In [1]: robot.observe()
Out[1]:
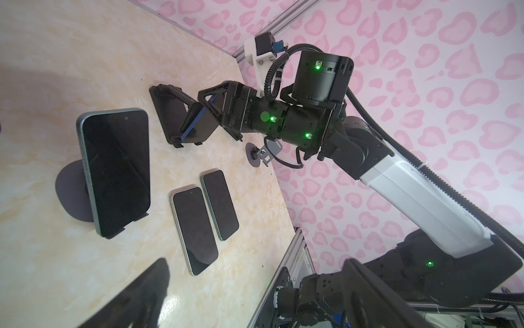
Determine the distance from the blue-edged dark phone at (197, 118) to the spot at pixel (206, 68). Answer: 0.282 meters
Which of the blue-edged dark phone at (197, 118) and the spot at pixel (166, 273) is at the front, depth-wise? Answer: the spot at pixel (166, 273)
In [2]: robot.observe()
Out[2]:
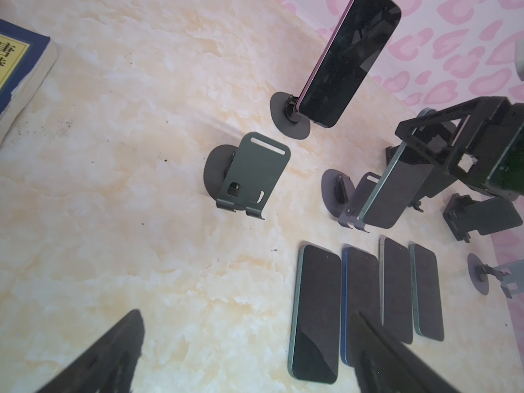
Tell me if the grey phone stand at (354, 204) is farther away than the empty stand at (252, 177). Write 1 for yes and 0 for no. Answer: 1
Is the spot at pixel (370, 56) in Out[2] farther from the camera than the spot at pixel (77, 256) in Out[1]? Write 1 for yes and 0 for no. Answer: 1
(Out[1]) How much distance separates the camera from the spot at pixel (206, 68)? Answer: 0.546 meters
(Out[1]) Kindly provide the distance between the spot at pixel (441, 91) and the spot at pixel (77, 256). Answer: 0.868 meters
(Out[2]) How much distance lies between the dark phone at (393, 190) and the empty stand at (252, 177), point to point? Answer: 0.195 meters
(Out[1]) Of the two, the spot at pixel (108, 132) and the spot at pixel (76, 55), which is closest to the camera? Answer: the spot at pixel (108, 132)
